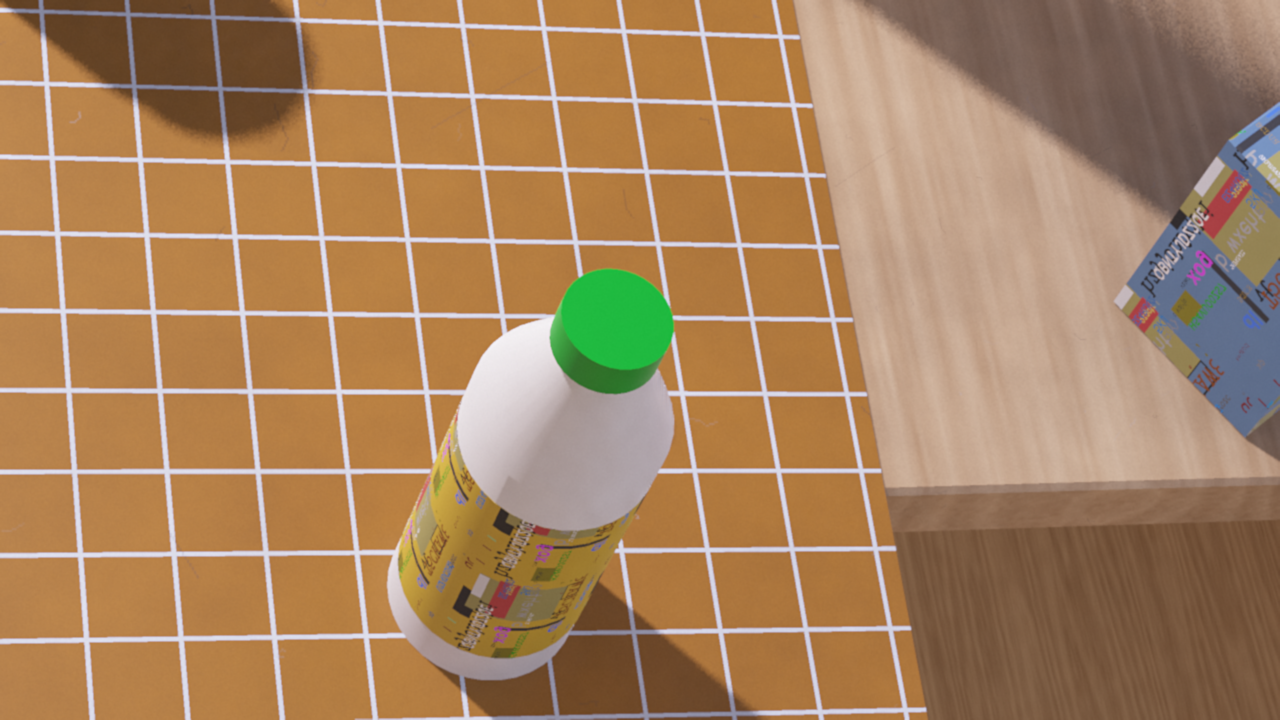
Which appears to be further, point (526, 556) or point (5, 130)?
point (5, 130)

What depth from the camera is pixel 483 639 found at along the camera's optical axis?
3.439ft

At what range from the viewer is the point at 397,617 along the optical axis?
107.1cm

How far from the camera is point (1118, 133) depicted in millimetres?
1233

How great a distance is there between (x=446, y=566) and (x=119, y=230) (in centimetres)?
16.5

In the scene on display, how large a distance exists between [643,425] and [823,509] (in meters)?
0.17

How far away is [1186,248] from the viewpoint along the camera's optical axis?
1.16 metres

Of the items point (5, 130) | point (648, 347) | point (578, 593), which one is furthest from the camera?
point (5, 130)

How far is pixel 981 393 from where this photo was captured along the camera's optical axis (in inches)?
45.92

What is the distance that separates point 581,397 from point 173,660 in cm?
16.5

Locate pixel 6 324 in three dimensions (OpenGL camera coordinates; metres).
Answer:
(-0.186, 0.010, -1.088)

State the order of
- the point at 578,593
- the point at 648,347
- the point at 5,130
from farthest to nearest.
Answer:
the point at 5,130
the point at 578,593
the point at 648,347

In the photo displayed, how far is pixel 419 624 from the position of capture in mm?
1060

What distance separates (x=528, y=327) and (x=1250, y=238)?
262mm

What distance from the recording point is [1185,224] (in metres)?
1.15

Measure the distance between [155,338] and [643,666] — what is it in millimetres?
174

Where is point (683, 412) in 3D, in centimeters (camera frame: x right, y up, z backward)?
(1.3, -1.6, -113.3)

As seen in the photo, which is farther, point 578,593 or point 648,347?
point 578,593

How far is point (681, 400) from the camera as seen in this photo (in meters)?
1.14

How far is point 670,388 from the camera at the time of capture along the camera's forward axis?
1.14 meters

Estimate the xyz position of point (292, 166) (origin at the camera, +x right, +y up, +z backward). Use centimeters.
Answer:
(-10.7, 6.0, -114.1)

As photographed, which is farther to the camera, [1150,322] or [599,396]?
[1150,322]

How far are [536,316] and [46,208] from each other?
15.2cm
